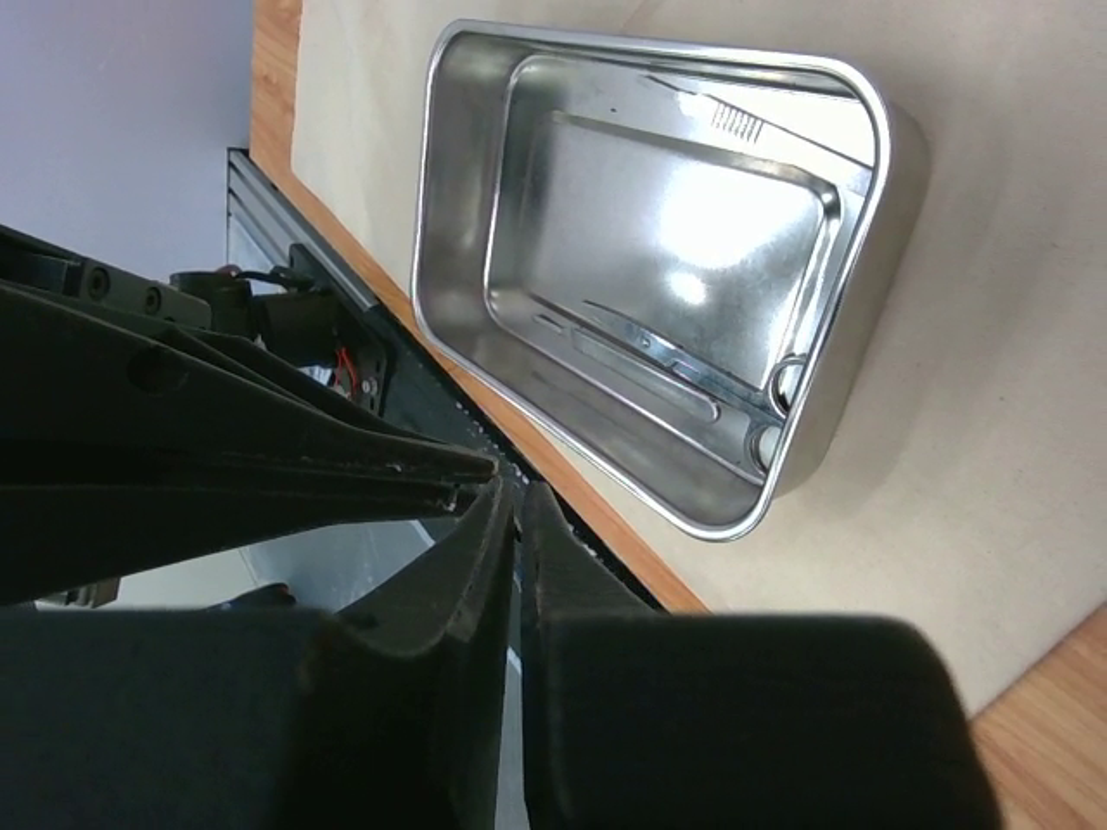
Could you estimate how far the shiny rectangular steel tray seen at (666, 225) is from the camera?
Somewhere near 11.3 inches.
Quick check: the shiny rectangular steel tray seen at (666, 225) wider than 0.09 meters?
Yes
